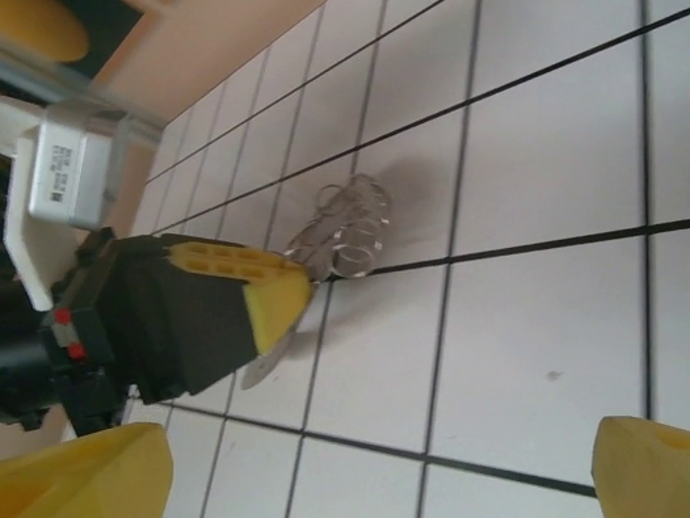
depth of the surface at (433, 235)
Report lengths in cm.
Close to 29.0 centimeters.
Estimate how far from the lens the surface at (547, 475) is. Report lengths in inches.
About 7.8 inches from the camera.
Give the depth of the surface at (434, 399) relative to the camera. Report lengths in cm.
It's roughly 25.2 centimeters from the lens.
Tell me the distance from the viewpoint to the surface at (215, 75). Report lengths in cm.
That's 70.2 centimeters.
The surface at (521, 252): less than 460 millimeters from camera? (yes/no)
Yes
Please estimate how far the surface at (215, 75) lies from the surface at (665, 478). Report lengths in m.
~0.724 meters
